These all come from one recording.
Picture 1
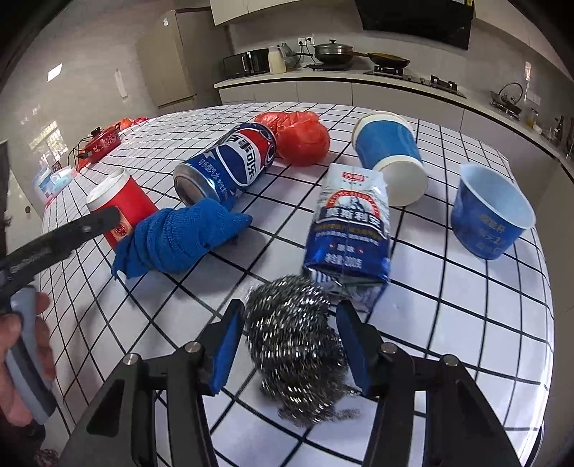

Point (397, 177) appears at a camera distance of 6.3 inches.
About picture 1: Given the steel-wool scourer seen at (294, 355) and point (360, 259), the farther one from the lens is point (360, 259).
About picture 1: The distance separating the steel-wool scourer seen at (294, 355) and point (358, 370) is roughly 1.1 inches.
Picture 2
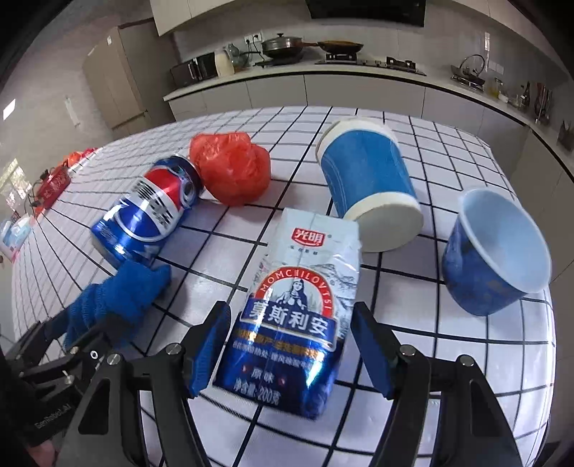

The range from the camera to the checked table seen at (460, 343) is 3.8 inches.
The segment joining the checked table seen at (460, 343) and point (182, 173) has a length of 9.6 inches.
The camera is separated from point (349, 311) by 3.6 inches.
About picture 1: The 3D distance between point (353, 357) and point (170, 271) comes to 5.8 inches.
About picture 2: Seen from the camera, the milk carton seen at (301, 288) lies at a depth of 3.6 inches.
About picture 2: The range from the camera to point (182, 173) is 6.5 inches.
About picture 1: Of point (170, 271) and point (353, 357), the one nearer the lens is point (353, 357).
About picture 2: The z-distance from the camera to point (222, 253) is 6.5 inches.
